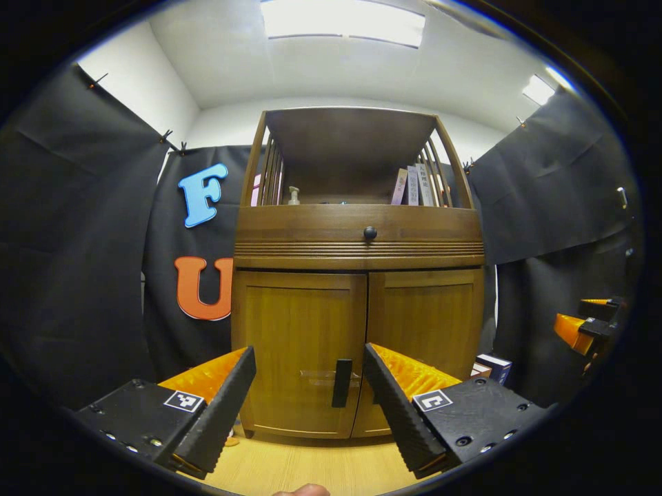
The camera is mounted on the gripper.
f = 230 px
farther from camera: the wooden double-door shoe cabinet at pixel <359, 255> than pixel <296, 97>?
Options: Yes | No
No

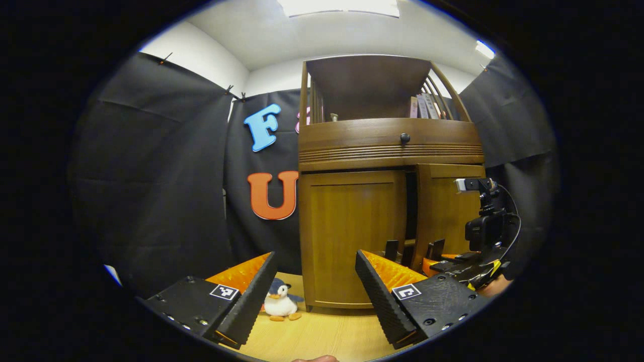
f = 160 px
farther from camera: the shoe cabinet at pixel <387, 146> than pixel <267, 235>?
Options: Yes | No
No

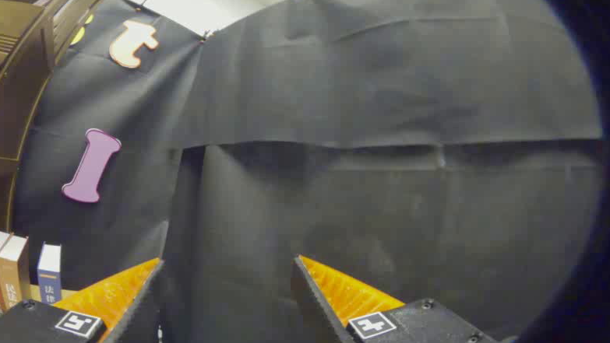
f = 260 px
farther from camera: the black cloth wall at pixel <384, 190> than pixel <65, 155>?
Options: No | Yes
No

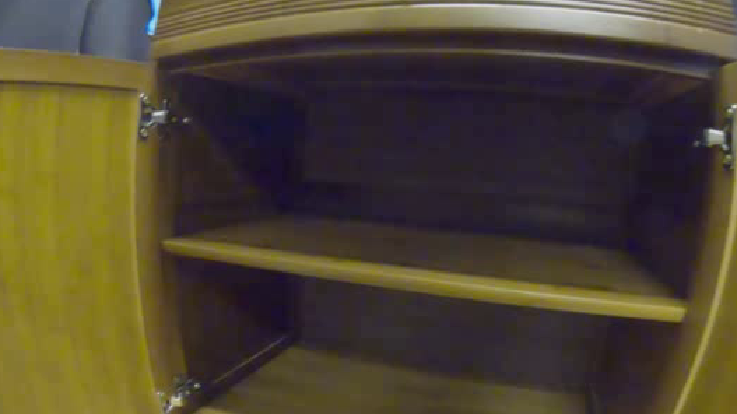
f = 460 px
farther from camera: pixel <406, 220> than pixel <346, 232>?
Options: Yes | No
Yes

